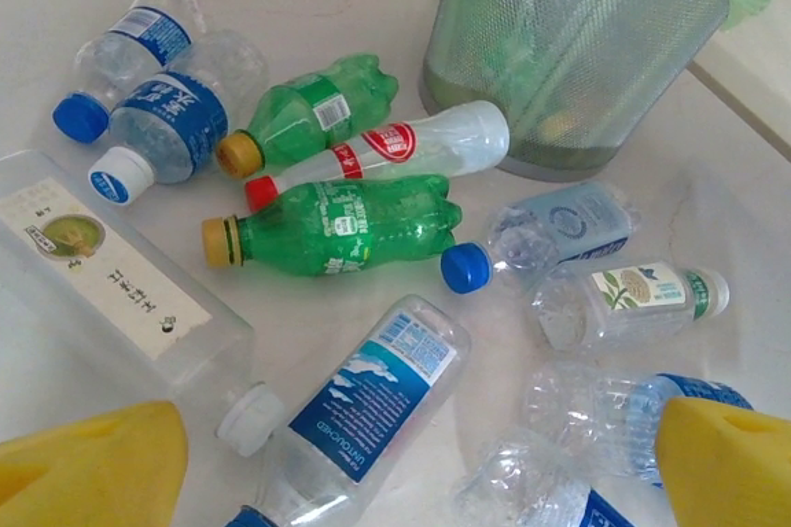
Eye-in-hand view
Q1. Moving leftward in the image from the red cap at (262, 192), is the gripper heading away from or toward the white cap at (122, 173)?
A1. toward

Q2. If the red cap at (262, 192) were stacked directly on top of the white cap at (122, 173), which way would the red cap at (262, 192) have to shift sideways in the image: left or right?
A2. left

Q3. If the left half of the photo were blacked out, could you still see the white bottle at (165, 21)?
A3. no

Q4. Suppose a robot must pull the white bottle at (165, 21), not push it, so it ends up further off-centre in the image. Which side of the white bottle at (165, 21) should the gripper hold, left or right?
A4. left

